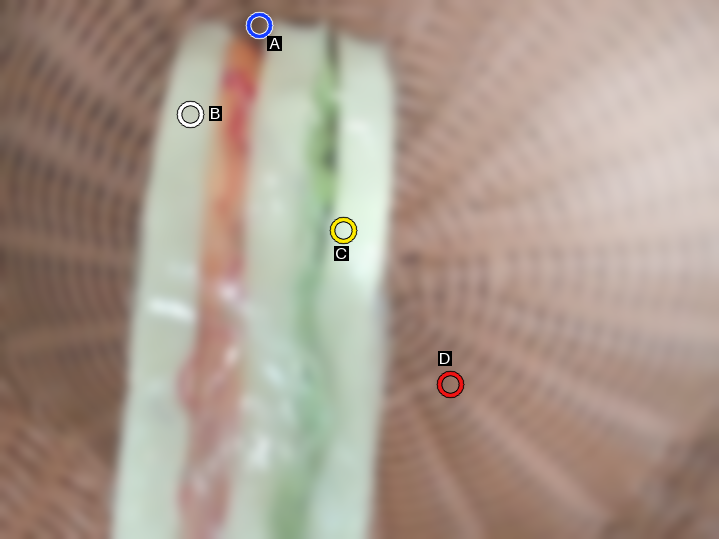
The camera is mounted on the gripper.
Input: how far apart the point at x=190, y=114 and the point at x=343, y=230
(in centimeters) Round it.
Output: 4
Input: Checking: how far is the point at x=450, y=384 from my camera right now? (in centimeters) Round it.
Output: 24
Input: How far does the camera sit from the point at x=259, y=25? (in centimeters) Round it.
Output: 21
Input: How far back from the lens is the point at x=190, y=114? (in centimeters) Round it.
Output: 18
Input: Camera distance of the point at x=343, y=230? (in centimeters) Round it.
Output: 17
